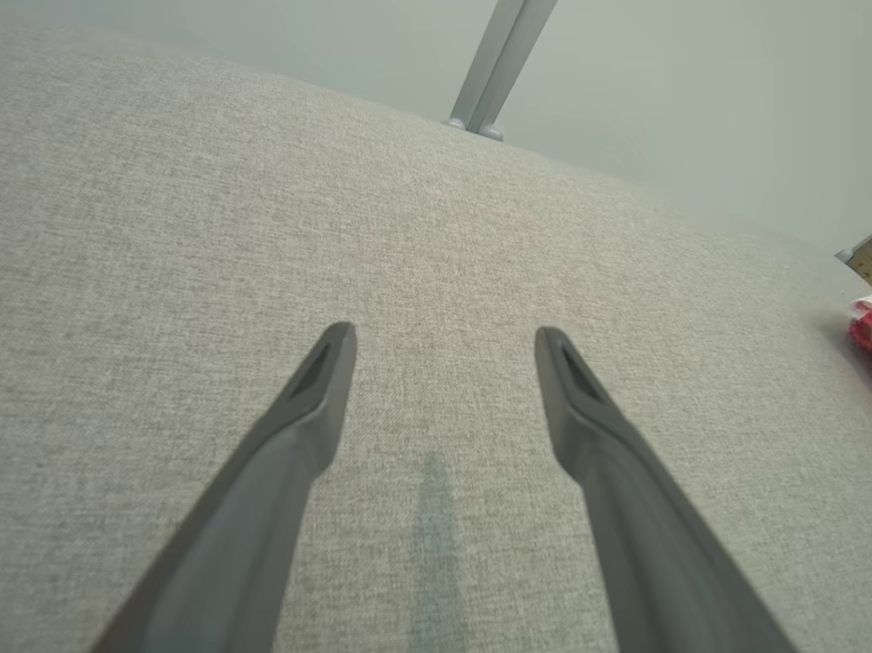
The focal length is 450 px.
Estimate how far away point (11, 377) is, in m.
0.108
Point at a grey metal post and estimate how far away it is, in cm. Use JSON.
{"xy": [495, 64], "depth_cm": 54.7}
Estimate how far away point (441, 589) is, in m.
0.116
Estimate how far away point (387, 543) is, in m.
0.118
